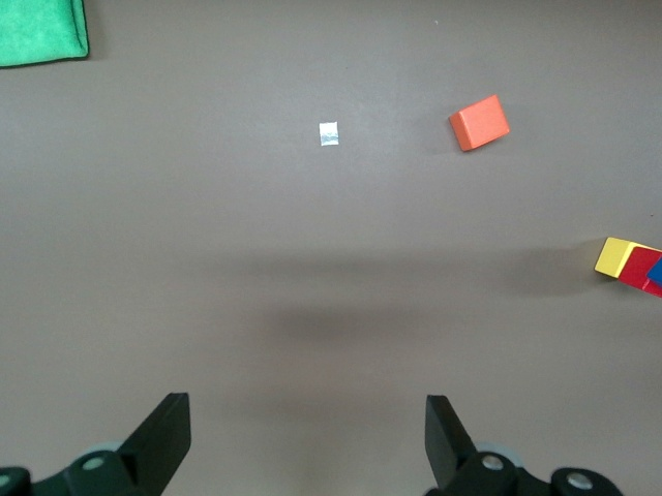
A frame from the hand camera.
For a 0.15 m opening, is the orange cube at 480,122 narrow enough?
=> yes
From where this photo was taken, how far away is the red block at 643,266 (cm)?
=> 48.3 cm
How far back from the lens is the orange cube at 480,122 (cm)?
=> 48.2 cm
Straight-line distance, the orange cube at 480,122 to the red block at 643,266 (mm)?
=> 265 mm
